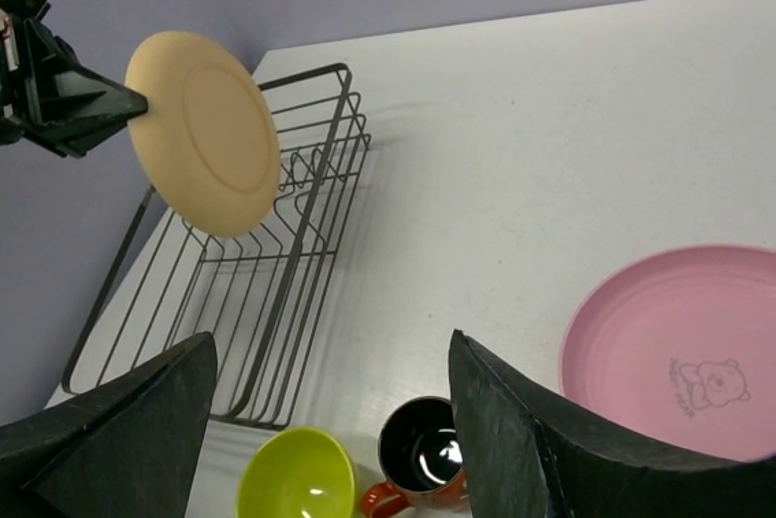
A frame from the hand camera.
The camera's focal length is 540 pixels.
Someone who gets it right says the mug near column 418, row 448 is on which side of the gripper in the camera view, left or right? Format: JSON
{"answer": "right"}

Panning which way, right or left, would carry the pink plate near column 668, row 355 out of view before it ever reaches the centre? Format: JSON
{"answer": "left"}

